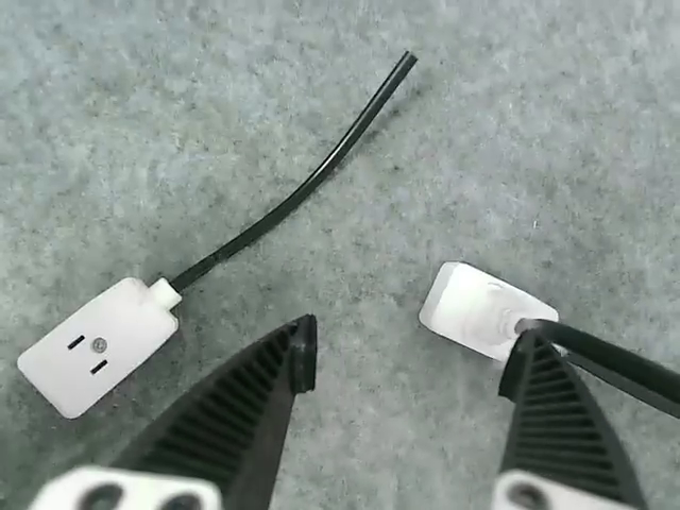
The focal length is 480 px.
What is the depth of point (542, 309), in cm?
19.9
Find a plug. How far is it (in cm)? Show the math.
Location: (79, 361)
Edges: (80, 308), (131, 372)
Apparent size = √((131 - 80)² + (372 - 308)²) = 82 px
True size ≈ 2.9 cm
Depth = focal length × true size / apparent size = 480 × 2.9 / 82 = 17.0 cm
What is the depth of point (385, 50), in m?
0.203
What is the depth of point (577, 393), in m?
0.099
